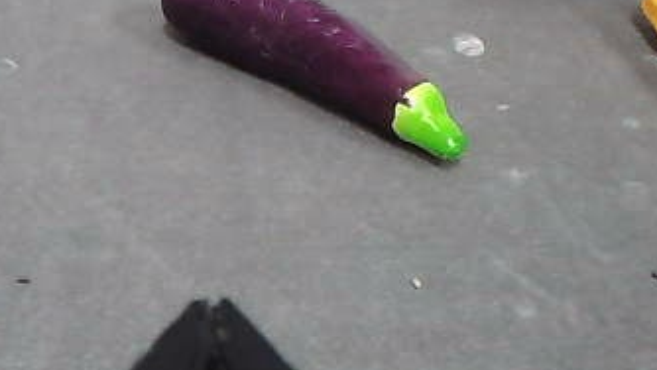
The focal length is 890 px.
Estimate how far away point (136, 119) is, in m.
0.384
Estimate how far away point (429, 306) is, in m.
0.297
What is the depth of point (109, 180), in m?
0.348
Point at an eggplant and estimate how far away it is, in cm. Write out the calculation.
Pixel: (240, 14)
Endpoints: (302, 92), (339, 14)
Size in the image = sqrt((339 - 302)**2 + (92 - 14)**2) = 86 px
Actual size ~ 3.8 cm
Depth = focal length * actual size / size in the image = 890 * 3.8 / 86 = 39.3 cm
